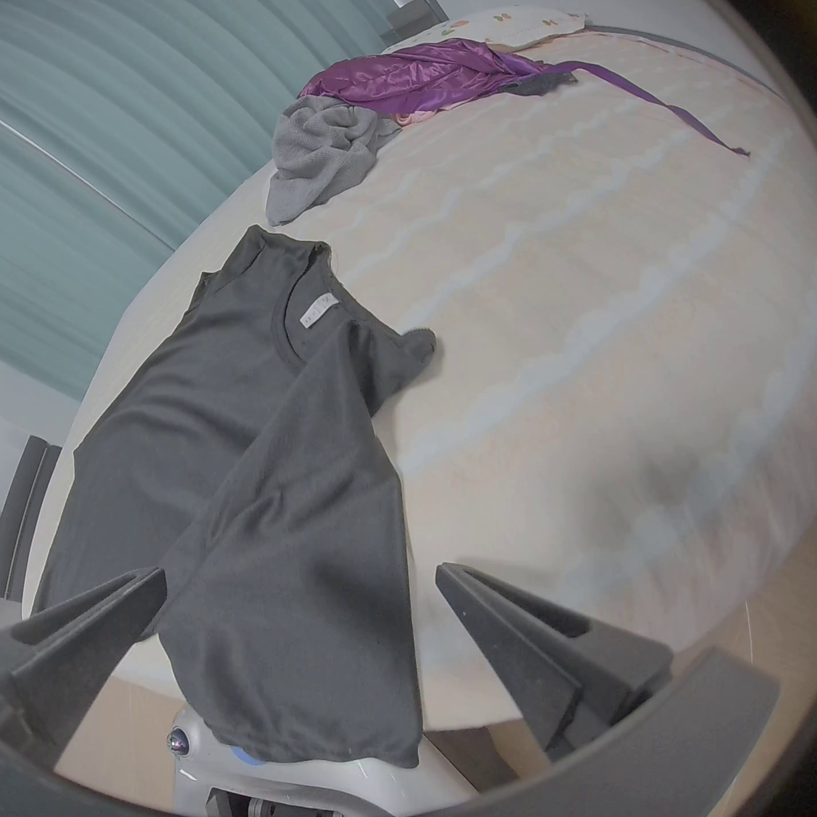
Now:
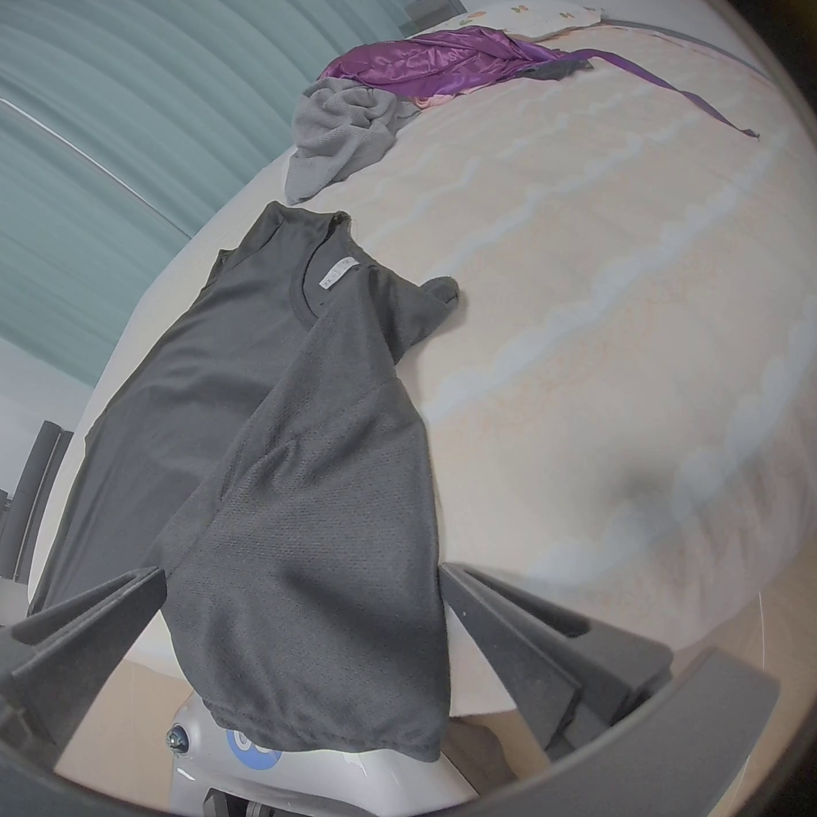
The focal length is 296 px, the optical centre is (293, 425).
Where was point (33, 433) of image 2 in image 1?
[20, 449]
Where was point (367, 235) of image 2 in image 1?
[347, 270]
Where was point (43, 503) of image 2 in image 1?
[32, 519]
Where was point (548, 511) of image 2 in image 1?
[508, 563]
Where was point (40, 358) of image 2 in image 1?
[25, 371]
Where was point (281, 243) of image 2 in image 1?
[263, 270]
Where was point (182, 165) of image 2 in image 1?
[165, 177]
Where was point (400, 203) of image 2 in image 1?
[380, 235]
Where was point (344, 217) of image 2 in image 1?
[324, 248]
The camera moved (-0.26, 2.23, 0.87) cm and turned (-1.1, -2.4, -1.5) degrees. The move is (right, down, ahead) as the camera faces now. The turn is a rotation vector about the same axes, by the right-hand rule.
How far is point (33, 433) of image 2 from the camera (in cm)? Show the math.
In image 1: (20, 449)
Lens distortion: too large to triangulate
Depth by eye ≈ 185.2 cm
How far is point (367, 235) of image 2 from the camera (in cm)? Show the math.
In image 1: (347, 270)
Lens distortion: too large to triangulate
Depth by eye ≈ 20.7 cm
